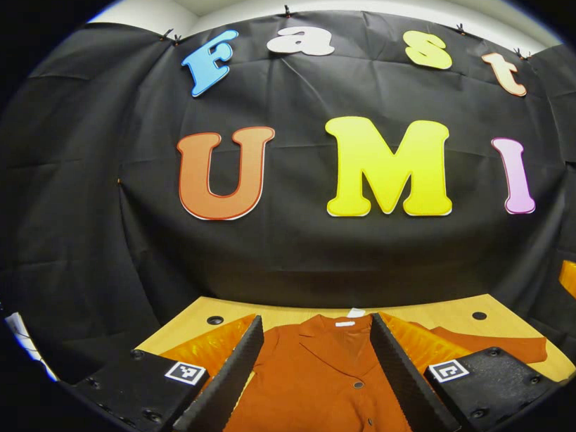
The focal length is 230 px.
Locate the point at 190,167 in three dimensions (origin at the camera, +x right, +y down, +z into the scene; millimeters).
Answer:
(-273, -152, 568)

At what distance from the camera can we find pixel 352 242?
0.517 metres

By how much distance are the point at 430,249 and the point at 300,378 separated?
45.5cm

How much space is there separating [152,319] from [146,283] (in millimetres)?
171

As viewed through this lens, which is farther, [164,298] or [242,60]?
[164,298]

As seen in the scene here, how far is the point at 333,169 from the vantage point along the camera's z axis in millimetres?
495

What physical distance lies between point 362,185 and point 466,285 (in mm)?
465

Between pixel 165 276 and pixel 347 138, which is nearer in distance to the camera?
pixel 347 138

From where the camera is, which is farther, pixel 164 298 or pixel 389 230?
pixel 164 298

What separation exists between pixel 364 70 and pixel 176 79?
570 millimetres

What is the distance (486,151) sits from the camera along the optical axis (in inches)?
16.01

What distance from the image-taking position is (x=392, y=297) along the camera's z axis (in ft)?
1.748

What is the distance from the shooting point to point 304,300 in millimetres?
575

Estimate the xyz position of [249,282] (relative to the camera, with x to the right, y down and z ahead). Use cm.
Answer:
(-11.1, 20.6, 59.2)

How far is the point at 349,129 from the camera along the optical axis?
0.466 metres

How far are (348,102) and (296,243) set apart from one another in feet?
1.347

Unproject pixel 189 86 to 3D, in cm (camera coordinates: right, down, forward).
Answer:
(-32.3, -45.3, 54.1)

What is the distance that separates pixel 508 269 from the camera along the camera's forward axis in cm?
43.7

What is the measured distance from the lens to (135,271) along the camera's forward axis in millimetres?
683

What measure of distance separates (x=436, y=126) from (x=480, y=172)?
0.610 ft

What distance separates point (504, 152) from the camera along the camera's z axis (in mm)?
389
